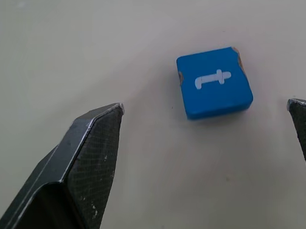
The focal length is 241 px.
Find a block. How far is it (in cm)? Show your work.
Location: (214, 82)
Endpoints: (180, 89), (246, 77)
Size in pixels = sqrt((246 - 180)**2 + (89 - 77)**2) = 67 px
Physical size ~ 2.9 cm
Distance from the camera = focal length * physical size / size in pixels = 241 * 2.9 / 67 = 10.4 cm
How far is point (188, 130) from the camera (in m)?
0.109
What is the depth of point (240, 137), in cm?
10.6
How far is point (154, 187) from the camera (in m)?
0.095
